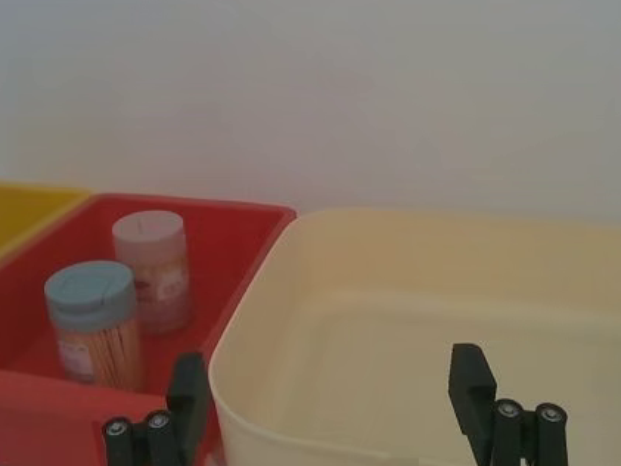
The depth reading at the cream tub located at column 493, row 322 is 18 inches.
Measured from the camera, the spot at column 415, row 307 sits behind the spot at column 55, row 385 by 7 inches.
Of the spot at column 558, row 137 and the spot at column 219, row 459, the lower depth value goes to the spot at column 219, row 459.
